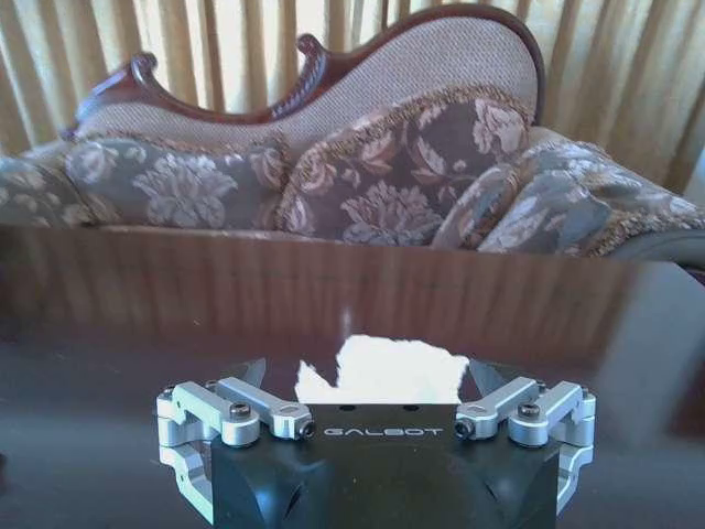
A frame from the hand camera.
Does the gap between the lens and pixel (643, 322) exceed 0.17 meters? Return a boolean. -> True
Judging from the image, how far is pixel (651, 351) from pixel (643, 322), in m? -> 0.04 meters
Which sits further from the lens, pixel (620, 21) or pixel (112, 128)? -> Pixel (620, 21)
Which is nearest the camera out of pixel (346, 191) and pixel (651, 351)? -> Pixel (651, 351)
